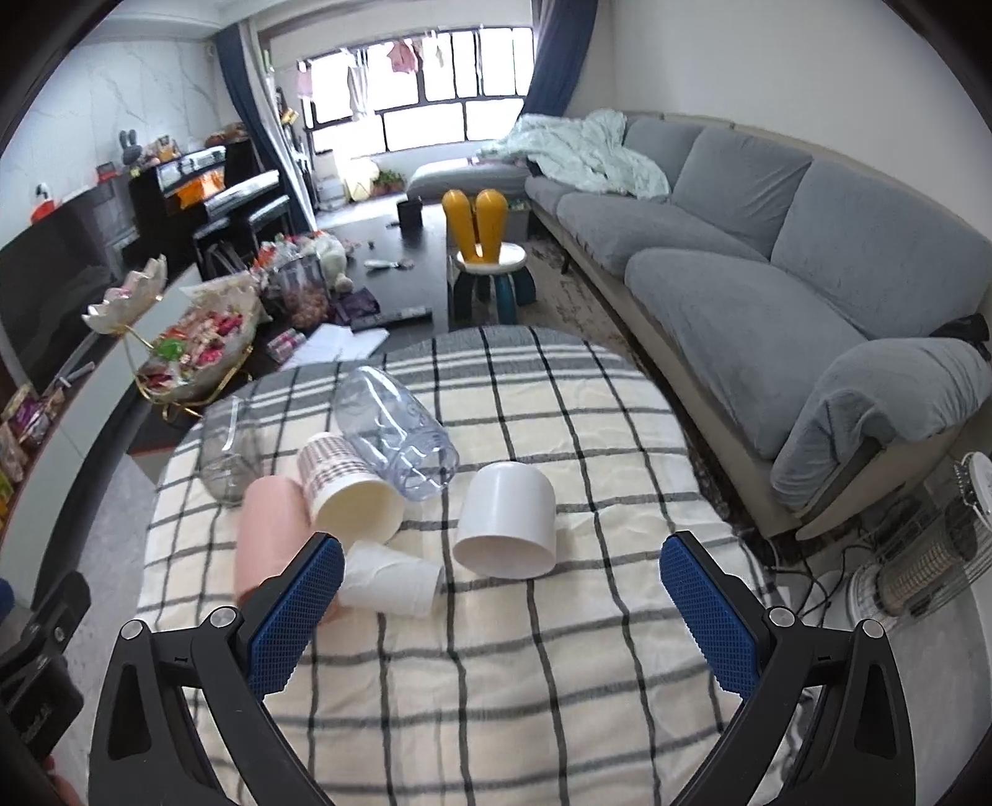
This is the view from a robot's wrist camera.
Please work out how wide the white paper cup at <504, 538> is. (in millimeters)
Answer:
about 59 mm
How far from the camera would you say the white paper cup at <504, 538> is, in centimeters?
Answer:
about 21.5 cm
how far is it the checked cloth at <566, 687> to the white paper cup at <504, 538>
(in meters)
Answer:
about 0.109 m
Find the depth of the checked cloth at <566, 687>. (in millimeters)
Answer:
about 199 mm
